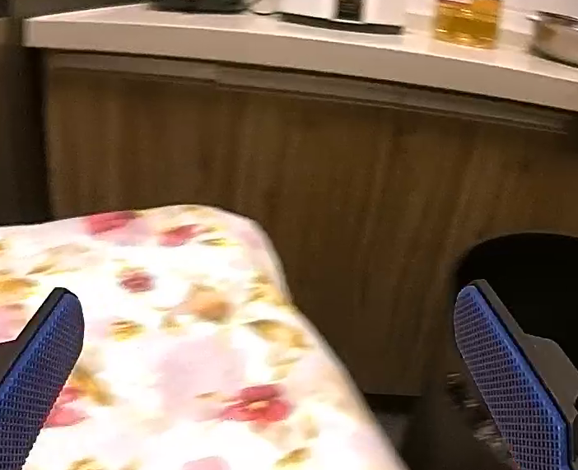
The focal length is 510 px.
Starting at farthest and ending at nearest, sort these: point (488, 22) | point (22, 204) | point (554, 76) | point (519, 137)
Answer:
point (488, 22)
point (22, 204)
point (519, 137)
point (554, 76)

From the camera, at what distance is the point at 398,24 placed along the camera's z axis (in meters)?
0.961

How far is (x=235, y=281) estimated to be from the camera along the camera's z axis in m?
0.407

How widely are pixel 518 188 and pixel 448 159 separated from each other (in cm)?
14.0

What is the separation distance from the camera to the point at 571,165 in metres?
0.758

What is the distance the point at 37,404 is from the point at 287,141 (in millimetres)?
725

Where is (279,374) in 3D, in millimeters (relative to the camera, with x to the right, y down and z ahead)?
(-6, 92, 324)

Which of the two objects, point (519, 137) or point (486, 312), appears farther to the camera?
point (519, 137)

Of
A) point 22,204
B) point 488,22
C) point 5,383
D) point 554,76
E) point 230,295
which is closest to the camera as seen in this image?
point 5,383

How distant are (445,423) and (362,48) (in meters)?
0.574

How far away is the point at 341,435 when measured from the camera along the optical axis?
0.282m

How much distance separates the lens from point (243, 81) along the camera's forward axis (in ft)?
2.460

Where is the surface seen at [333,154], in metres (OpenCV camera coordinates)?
(0.070, -0.128, 0.790)

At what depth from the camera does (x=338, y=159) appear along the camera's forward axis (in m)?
0.793

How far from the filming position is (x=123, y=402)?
0.929 ft

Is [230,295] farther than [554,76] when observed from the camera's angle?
No

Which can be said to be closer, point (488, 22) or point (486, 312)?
point (486, 312)

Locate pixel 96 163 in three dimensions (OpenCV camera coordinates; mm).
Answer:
(-343, -121, 843)

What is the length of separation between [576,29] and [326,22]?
585 mm

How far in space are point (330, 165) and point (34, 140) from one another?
0.534 m

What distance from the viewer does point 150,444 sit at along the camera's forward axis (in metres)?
0.254

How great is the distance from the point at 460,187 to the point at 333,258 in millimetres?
251

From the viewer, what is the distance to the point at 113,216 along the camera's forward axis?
19.04 inches
